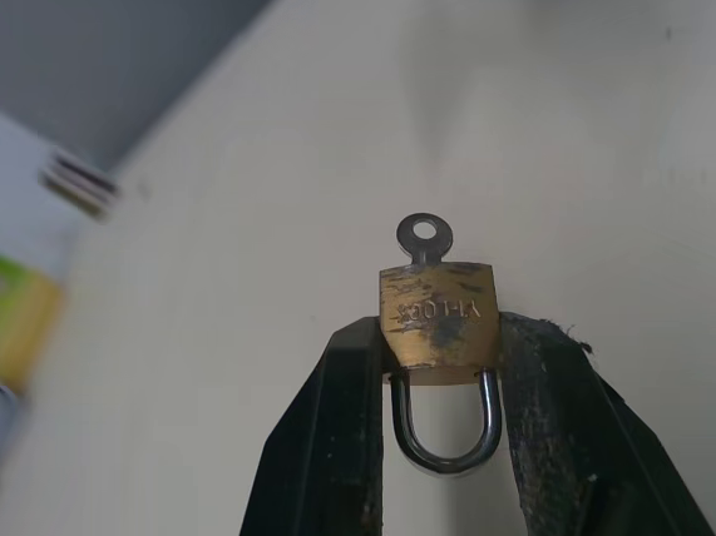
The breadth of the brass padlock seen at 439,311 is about 0.8 inches.
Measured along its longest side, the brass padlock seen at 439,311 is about 2.2 inches.
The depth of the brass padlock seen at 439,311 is 3.6 inches.
